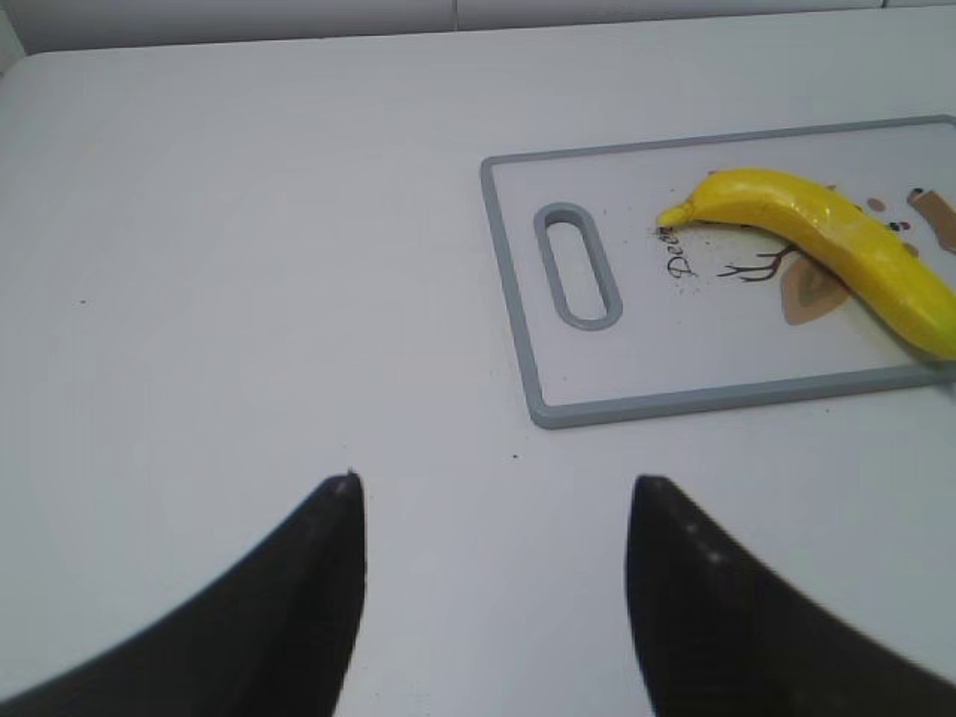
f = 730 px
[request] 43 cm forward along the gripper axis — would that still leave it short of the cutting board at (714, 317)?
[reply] no
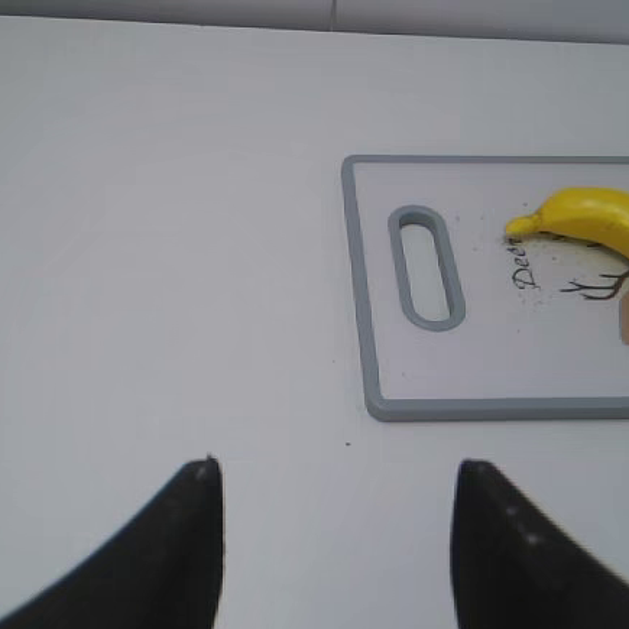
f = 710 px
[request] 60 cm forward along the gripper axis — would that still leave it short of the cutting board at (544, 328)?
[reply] no
